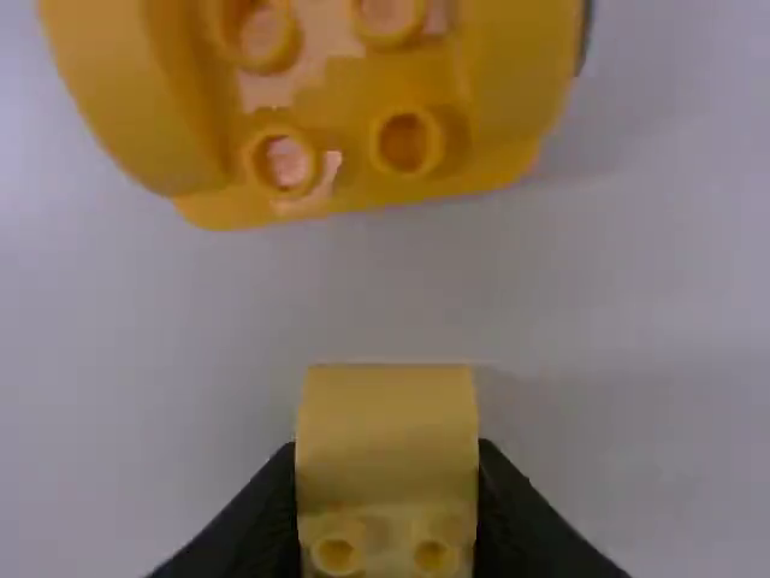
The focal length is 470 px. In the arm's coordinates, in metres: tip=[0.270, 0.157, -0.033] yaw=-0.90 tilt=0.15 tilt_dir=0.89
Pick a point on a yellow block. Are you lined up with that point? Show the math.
Yellow block: at (388, 411)
Going straight down, the gripper lands at: (389, 467)
Gap right in the picture: about 0.000 m
Gap up in the picture: about 0.018 m
Picture right, in the arm's axes = (cos(yaw), sin(yaw)) = (cos(-0.90), sin(-0.90)) = (0.622, -0.783)
Picture up, in the arm's axes = (-sin(yaw), cos(yaw)) = (0.783, 0.622)
Move = gap right * picture right + gap up * picture up = 0.000 * (0.622, -0.783) + 0.018 * (0.783, 0.622) = (0.014, 0.011) m
New position = tip + move = (0.270, 0.157) + (0.014, 0.011) = (0.284, 0.168) m
Length of the move = sqrt(0.014^2 + 0.011^2) = 0.018 m
Lined up (within 0.02 m)? 0.018 < 0.02, so yes
